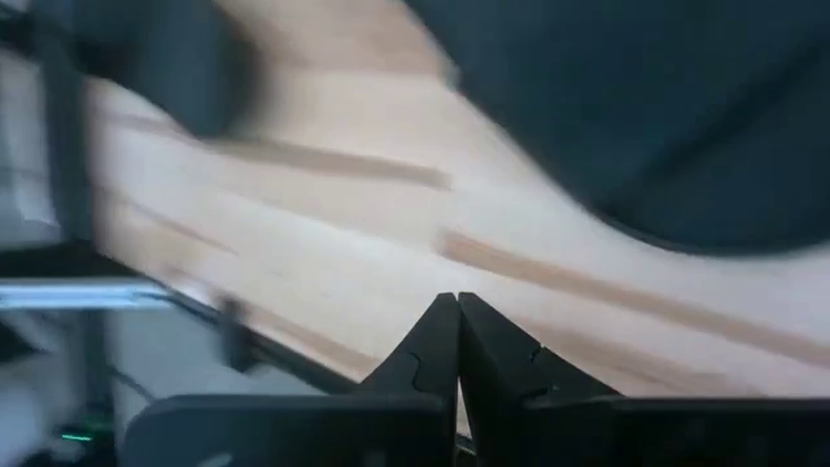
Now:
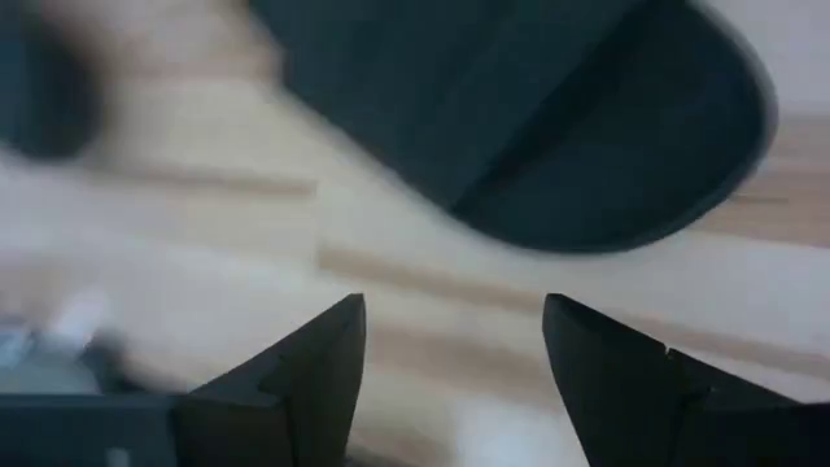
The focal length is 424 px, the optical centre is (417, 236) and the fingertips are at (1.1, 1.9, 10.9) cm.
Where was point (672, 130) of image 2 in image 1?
out of view
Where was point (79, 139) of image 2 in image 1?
[235, 119]
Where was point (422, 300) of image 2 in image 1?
[538, 292]
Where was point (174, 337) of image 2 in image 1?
[293, 307]
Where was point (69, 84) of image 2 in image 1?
[238, 70]
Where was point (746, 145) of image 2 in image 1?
out of view
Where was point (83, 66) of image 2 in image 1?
[247, 55]
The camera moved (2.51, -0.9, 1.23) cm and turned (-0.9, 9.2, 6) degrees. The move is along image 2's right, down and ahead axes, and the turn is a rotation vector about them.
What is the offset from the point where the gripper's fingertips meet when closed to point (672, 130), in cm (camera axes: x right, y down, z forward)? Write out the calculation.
In image 1: out of view, so can't triangulate
Estimated depth ≈ 13.4 cm
Right of the camera = (x − centre x) × depth ÷ focal length = (672 − 417) × 13.4 ÷ 424 = 8.1 cm
Down from the camera = (y − centre y) × depth ÷ focal length = (130 − 236) × 13.4 ÷ 424 = -3.4 cm
From the fingertips = (right, down, depth) − fingertips = (8.1, -3.4, 13.4) − (1.1, 1.9, 10.9) = (7.0, -5.3, 2.5) cm
Is that point where the fingertips would close? no
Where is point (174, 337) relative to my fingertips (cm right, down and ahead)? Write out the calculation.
In image 1: (293, 307)
Lens distortion: small
Corrected for the turn = (293, 307) rotated by (0.9, -9.2, -6) degrees = (224, 321)
Disparity in x = 224 − 174 = 50 px
Pixels from centre = 224 − 417 = -193 px
Depth = (focal length × move right − pixels from centre × move ahead) ÷ disparity = (424 × 2.51 − (-193) × 1.23) ÷ 50 = (1064.24 − (-237.39)) ÷ 50 = 1301.63 ÷ 50 = 26.0 cm
Right of the camera ≈ -15.1 cm
Down from the camera ≈ 6.3 cm
From the fingertips = (right, down, depth) − fingertips = (-15.1, 6.3, 26.0) − (1.1, 1.9, 10.9) = (-16.2, 4.4, 15.1) cm
Is that point where the fingertips would close? no
